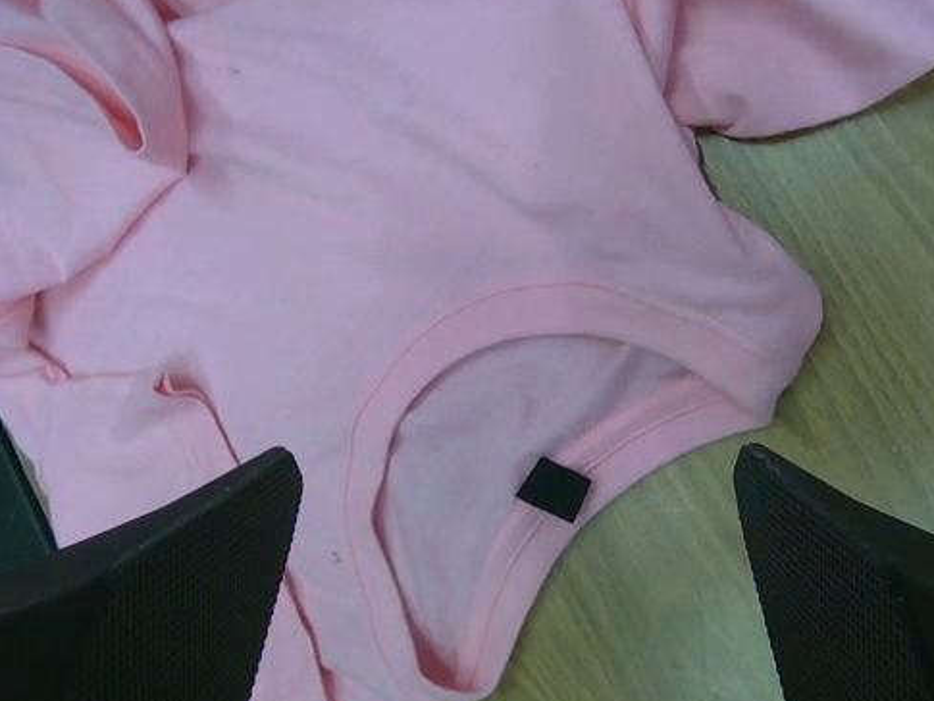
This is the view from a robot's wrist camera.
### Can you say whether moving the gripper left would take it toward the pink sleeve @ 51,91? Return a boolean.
true

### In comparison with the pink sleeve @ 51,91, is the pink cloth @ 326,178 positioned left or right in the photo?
right

